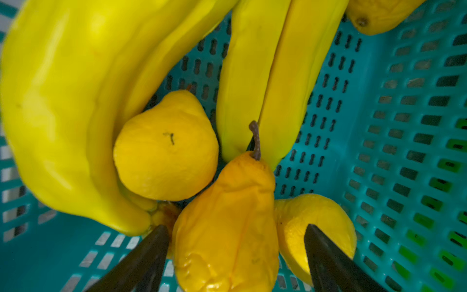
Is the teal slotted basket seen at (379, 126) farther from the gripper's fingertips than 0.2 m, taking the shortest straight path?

no

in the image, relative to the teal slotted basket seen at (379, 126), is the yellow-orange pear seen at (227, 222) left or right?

left

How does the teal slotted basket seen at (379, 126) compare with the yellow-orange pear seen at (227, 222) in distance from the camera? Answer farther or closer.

farther

